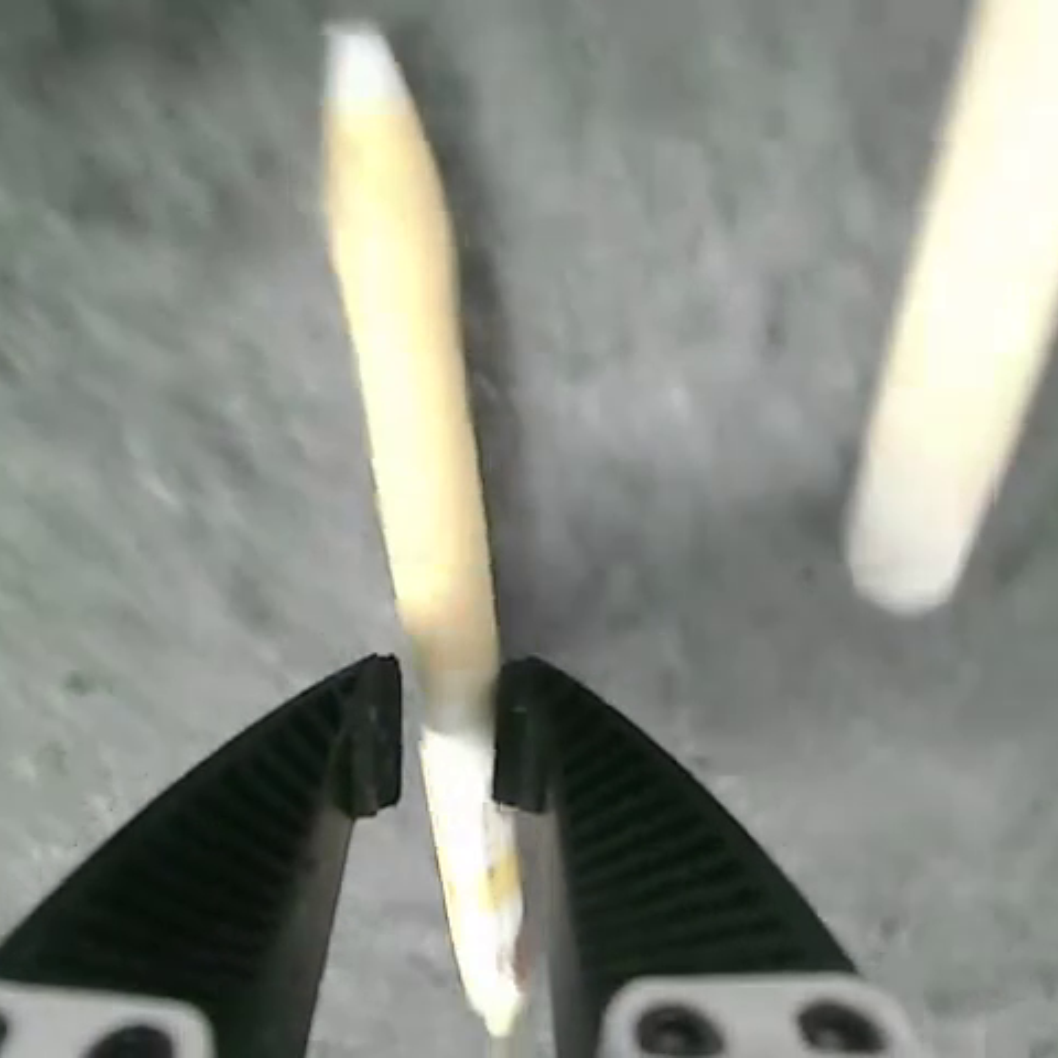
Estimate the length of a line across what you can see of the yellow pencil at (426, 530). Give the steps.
True size ≈ 1.2 cm
Edge pixels: (384, 536), (485, 524)
Size in the image = √((485 − 384)² + (536 − 524)²) = 102 px
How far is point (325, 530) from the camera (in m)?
0.122
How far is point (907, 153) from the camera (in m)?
0.090
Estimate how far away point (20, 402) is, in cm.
11.7
